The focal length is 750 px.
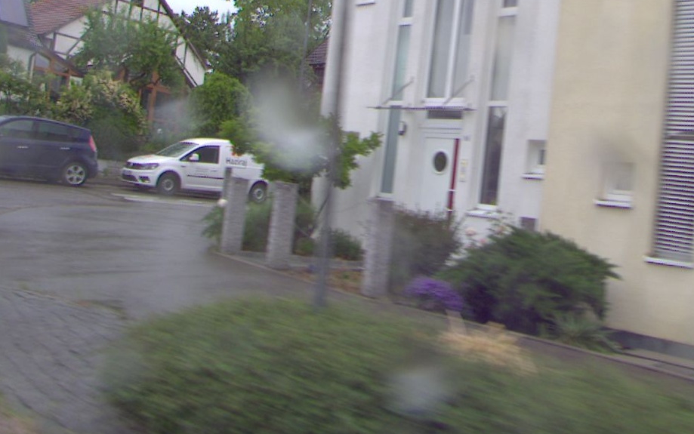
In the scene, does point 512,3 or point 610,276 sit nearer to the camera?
point 610,276

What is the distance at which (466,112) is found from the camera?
11193 millimetres

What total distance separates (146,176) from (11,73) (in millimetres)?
5250

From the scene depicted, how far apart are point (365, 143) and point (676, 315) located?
5.81 metres

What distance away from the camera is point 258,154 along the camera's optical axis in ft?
36.6

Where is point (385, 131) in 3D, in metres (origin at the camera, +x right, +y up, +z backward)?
(0.67, 1.41, -12.64)

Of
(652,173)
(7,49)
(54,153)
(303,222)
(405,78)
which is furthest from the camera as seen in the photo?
(7,49)

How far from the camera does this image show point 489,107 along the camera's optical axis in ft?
36.4

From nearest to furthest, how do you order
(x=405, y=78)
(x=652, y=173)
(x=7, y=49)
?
(x=652, y=173), (x=405, y=78), (x=7, y=49)

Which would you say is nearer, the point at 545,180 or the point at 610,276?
the point at 610,276

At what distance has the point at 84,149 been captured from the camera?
20394 mm

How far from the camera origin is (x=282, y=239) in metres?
8.93

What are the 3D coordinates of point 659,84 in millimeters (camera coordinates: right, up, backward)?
(3684, 1498, -8360)

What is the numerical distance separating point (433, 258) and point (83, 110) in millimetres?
17639

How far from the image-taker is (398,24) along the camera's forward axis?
12.6 m

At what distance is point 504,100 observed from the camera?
38.7ft

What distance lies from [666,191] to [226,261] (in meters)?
5.32

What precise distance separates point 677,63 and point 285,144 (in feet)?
20.9

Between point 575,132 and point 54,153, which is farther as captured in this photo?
point 54,153

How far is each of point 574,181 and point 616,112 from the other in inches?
39.0

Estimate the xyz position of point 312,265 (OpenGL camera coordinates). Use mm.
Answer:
(-456, -638, -10682)

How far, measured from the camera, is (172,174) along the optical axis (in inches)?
881

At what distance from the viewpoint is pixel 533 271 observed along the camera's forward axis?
287 inches
